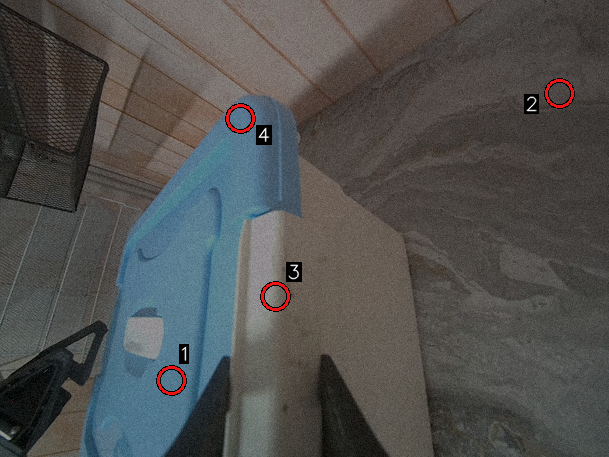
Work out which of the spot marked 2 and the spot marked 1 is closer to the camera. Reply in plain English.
In the depth comparison of the spot marked 2 and the spot marked 1, the closer one is the spot marked 1.

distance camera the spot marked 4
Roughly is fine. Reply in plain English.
Looking through the camera, the spot marked 4 is about 12cm away.

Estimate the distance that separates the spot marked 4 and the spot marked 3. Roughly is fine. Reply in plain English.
The spot marked 4 and the spot marked 3 are 9cm apart.

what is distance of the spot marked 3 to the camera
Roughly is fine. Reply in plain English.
The range from the camera to the spot marked 3 is 8cm.

